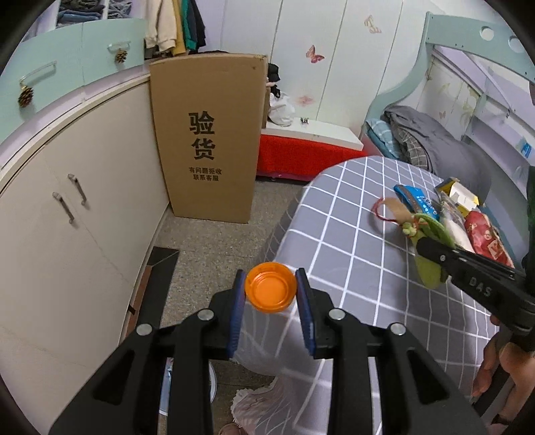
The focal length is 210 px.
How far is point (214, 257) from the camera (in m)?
0.96
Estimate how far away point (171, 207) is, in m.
1.12
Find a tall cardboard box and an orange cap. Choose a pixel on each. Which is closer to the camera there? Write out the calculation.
Tall cardboard box: at (207, 141), depth ≈ 76.5 cm
Orange cap: at (270, 290), depth ≈ 11.1 cm
Compare the depths: 11.1 < 76.5
Closer to the camera: orange cap
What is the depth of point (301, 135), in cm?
114.6
